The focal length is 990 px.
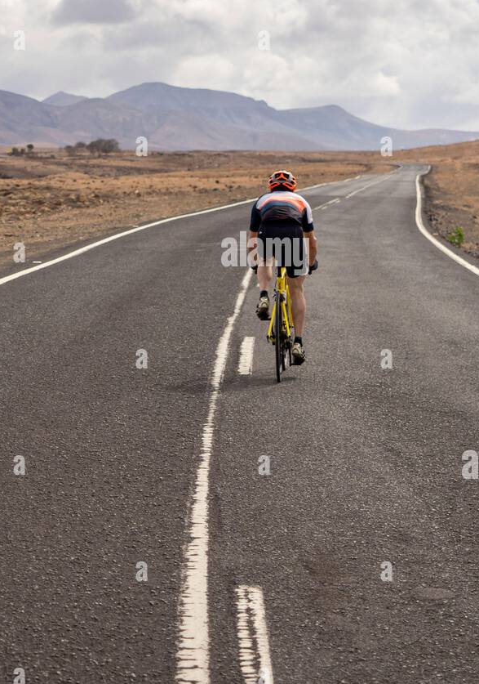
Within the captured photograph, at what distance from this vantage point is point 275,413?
8513mm

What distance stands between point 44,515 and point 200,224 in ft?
69.7

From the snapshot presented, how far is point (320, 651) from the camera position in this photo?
14.9ft

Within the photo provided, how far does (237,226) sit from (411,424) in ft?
60.0

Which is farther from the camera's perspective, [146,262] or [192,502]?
[146,262]

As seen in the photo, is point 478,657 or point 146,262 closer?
point 478,657

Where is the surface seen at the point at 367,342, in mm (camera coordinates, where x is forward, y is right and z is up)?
(11581, 1501, 1)

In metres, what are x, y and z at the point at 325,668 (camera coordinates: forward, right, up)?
(4.39, 0.38, -1.42)

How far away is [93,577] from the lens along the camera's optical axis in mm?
5271

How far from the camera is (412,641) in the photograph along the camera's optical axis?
4.63 meters

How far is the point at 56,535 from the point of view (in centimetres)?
581

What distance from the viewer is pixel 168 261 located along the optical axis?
18489 mm

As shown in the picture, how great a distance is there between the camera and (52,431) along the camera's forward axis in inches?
306

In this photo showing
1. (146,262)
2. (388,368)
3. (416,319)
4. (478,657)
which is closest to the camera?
(478,657)

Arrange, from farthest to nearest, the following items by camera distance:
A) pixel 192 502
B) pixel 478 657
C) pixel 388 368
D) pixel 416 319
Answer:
pixel 416 319 → pixel 388 368 → pixel 192 502 → pixel 478 657

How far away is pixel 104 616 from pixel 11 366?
213 inches

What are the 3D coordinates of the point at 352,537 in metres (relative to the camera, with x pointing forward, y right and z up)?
(5.85, 0.66, -1.14)

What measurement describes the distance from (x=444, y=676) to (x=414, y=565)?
1.15 metres

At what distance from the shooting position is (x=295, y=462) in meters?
7.20

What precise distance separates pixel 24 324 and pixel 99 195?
29.9 meters

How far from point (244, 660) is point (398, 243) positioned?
19.6 metres

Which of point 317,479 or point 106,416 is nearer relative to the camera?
point 317,479

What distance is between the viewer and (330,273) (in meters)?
17.7
